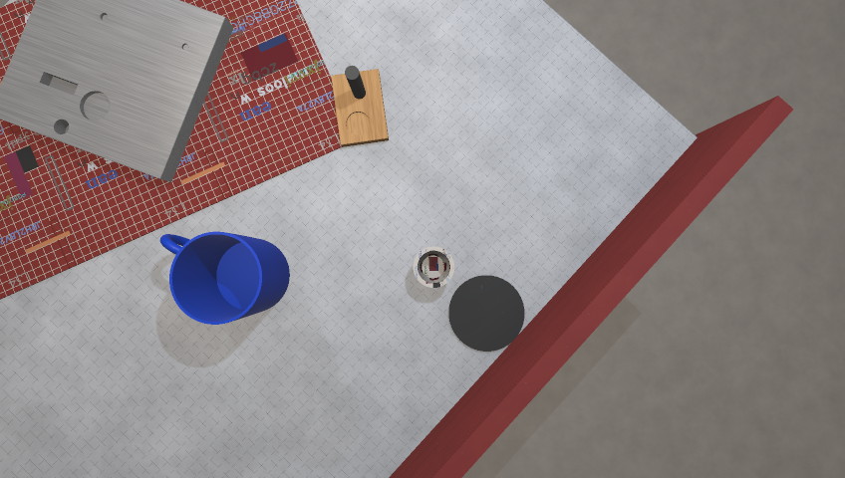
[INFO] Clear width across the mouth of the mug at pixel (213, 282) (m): 0.09 m
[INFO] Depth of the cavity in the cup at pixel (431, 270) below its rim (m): 0.04 m
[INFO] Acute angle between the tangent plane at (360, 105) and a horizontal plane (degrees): 0°
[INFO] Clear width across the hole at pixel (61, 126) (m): 0.02 m
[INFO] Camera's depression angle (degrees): 87°
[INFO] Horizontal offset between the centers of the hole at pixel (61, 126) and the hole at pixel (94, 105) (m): 0.05 m
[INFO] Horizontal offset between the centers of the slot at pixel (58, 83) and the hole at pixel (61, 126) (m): 0.05 m
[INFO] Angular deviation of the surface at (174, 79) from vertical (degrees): 90°
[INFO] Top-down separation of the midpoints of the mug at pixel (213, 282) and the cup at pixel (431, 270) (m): 0.22 m
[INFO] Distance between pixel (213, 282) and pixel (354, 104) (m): 0.27 m
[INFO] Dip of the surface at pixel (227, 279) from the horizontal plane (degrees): 0°
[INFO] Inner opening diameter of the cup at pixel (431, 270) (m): 0.04 m
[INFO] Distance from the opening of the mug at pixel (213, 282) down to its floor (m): 0.11 m
